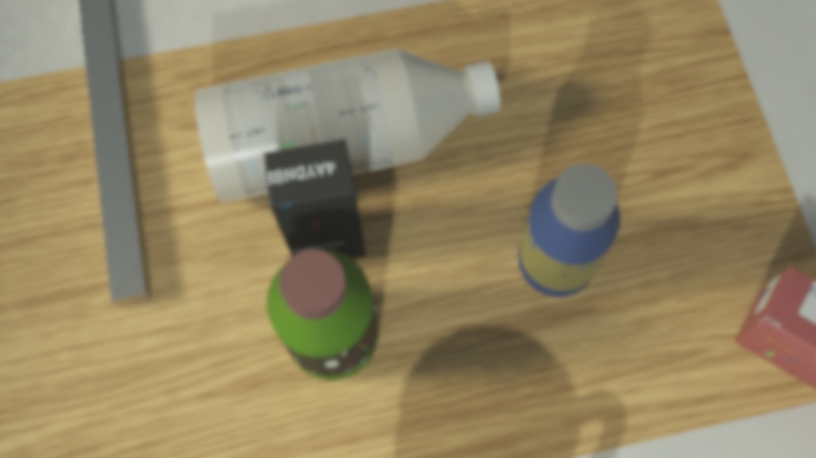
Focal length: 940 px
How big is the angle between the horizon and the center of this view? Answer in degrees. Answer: 71
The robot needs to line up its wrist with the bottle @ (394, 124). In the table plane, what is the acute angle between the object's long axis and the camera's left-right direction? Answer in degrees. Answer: 13
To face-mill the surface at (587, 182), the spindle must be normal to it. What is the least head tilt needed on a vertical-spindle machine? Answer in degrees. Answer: 0
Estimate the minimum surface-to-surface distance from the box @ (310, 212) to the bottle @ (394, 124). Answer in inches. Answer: 0.4
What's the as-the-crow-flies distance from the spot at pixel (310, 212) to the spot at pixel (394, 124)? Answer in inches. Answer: 3.1
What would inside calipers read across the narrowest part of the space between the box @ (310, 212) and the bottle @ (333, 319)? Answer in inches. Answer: 0.6
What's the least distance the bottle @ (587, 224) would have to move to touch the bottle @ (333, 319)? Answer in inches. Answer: 3.4
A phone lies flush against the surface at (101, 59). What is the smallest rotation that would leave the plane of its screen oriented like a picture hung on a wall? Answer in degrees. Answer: 90
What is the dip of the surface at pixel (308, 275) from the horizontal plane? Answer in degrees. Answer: 0
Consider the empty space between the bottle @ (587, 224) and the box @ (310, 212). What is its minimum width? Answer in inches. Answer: 3.5
